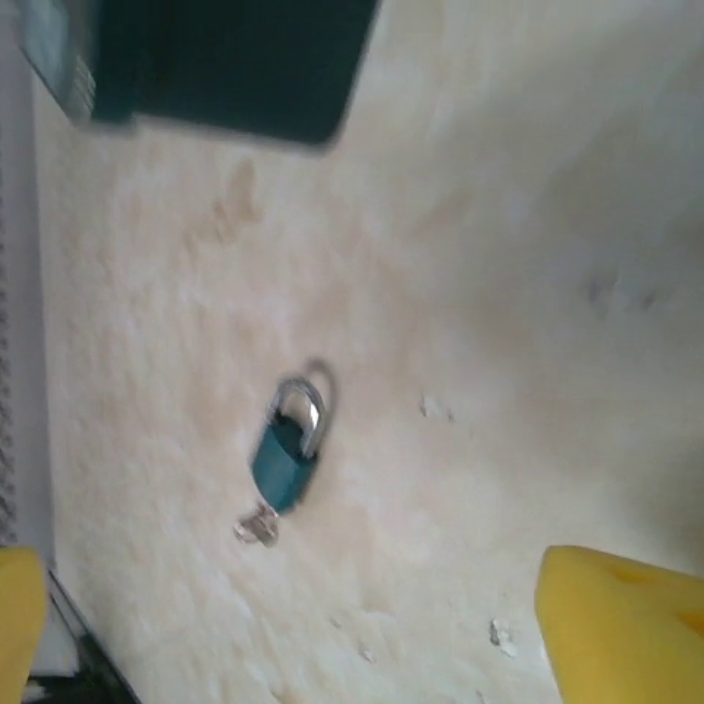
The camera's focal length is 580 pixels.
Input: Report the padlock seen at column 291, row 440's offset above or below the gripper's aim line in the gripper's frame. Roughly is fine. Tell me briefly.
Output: It's 0.04 metres down in the gripper's frame.
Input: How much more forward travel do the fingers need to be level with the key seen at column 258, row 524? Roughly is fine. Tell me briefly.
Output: About 0.10 metres along the axis.
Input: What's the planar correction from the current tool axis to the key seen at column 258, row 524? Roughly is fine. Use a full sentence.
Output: Move the gripper 0.01 metres to the left and 0.08 metres down.
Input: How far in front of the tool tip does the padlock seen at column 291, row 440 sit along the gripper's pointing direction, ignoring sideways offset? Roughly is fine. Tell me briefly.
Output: 0.09 metres.
